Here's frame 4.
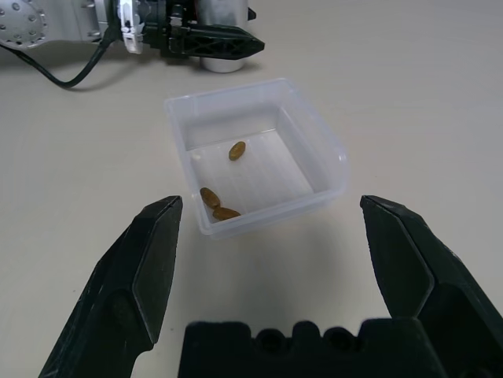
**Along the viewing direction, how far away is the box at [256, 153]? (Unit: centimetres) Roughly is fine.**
26

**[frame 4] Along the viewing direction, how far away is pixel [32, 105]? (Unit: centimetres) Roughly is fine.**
30

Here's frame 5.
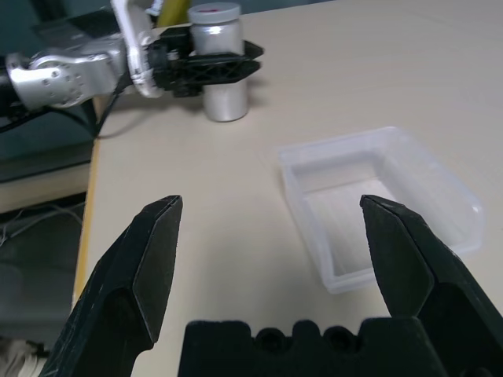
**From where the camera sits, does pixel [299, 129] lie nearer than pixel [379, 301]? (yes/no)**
No.

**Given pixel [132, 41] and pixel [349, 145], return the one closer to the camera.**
pixel [349, 145]

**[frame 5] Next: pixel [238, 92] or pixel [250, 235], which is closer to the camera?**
pixel [250, 235]

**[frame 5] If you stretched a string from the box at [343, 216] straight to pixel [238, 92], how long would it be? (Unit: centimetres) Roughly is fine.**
19

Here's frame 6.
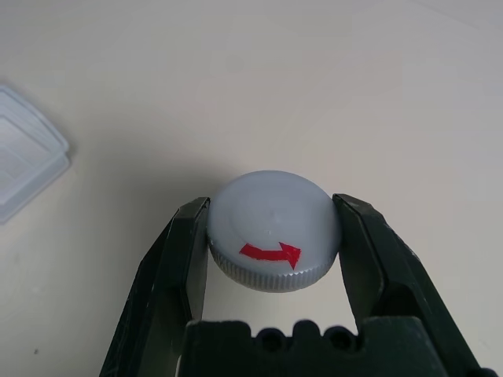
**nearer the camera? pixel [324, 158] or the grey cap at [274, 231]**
grey cap at [274, 231]

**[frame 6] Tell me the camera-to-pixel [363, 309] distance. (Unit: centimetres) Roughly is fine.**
9

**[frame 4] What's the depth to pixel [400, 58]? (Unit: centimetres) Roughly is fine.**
38

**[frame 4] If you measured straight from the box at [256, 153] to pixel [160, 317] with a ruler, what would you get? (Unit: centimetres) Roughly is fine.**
18

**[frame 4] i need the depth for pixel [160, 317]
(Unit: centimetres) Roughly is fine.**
9

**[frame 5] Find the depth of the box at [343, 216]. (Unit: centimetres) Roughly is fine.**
24

